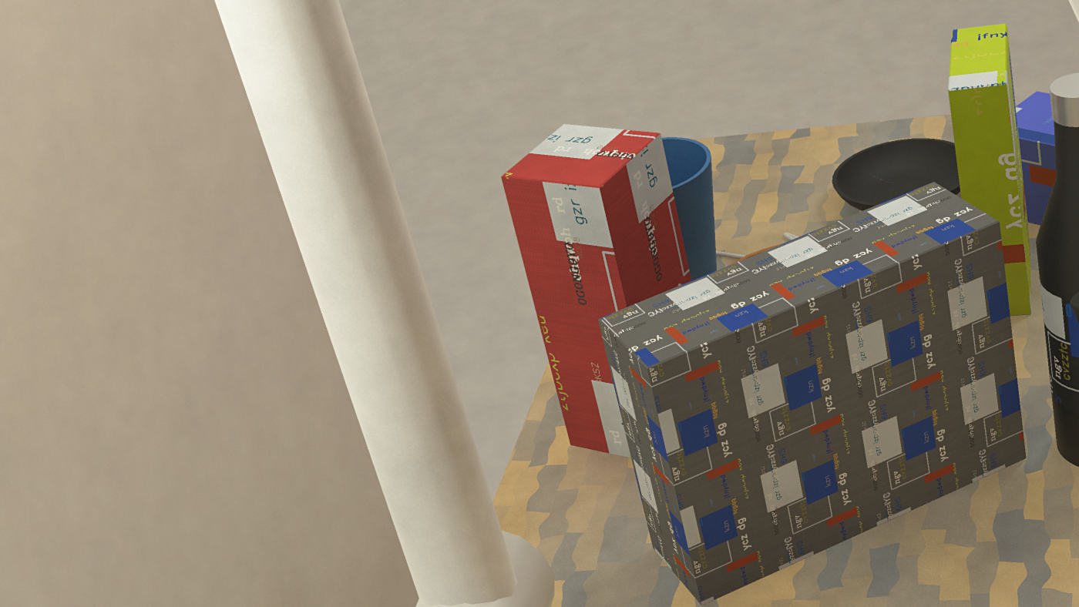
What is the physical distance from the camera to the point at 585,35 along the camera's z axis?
4.14 metres

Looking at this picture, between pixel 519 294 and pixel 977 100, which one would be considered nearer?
pixel 977 100

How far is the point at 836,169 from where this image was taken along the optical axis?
141.2 cm

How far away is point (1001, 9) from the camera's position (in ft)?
12.37

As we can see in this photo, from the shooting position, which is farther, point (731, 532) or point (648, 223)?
point (648, 223)

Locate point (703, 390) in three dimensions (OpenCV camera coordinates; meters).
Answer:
(0.087, 0.046, 0.992)

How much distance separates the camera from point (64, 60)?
1.25m

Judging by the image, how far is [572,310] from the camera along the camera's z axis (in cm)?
114.7

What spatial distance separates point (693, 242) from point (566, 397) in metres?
0.18

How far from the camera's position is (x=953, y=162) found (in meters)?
1.40

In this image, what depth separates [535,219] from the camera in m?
1.12

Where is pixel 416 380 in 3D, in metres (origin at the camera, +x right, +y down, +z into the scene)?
(-0.051, 0.032, 0.782)

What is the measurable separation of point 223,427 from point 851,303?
60.0 cm

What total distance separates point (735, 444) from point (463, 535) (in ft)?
0.79

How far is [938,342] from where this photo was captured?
1.04 metres

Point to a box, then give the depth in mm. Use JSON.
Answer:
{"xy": [593, 256], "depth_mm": 1111}

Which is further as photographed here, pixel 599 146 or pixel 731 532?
pixel 599 146

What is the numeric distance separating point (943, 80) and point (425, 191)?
1.01m
